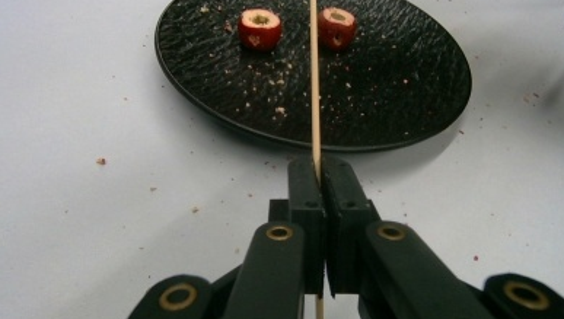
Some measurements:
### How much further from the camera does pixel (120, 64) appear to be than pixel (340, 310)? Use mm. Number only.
84

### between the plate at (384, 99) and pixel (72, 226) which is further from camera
plate at (384, 99)

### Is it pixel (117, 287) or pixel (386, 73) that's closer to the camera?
pixel (117, 287)

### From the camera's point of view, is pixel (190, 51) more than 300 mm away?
no

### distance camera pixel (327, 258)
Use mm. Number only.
80

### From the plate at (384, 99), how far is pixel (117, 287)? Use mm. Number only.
171

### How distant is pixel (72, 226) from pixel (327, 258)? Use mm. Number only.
118

